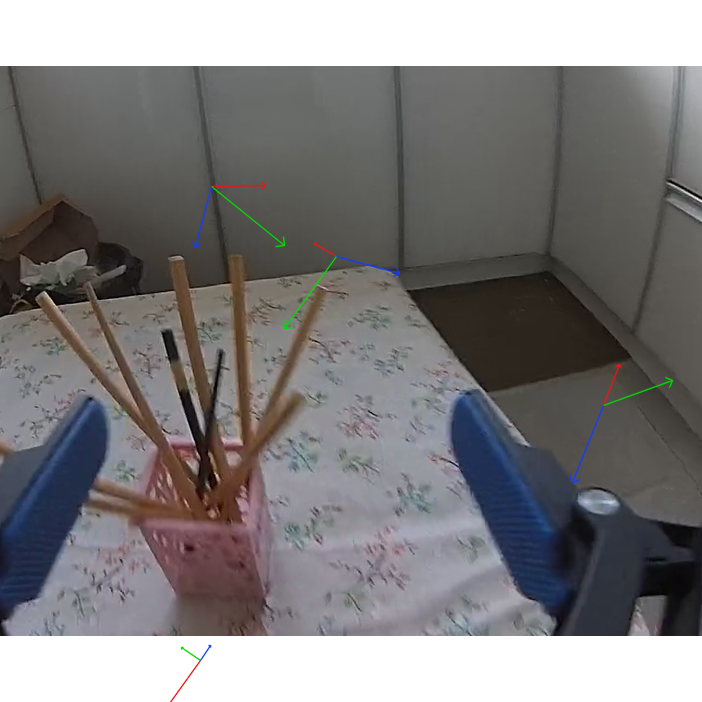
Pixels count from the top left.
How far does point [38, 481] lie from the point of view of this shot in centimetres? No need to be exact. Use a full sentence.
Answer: From the lens, point [38, 481] is about 8 cm away.
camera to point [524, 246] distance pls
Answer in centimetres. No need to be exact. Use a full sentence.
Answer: The distance between the lens and point [524, 246] is 121 cm.
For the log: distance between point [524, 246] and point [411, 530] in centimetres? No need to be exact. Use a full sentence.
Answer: Measured in 3D, the distance from point [524, 246] to point [411, 530] is 100 cm.
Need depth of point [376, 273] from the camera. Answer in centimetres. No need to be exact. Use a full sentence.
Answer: Seen from the camera, point [376, 273] lies at a depth of 69 cm.
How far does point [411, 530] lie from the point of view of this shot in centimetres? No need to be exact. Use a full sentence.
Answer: Looking through the camera, point [411, 530] is about 38 cm away.
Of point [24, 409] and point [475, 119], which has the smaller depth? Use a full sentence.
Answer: Of point [24, 409] and point [475, 119], the camera is closer to point [24, 409].
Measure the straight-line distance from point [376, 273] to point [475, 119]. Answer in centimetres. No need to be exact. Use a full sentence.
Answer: In the real scene, point [376, 273] and point [475, 119] are separated by 54 cm, point to point.
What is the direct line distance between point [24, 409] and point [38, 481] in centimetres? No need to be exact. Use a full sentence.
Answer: A string stretched from point [24, 409] to point [38, 481] would measure 49 cm.
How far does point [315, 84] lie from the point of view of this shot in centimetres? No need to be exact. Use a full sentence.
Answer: Point [315, 84] sits 89 cm from the camera.
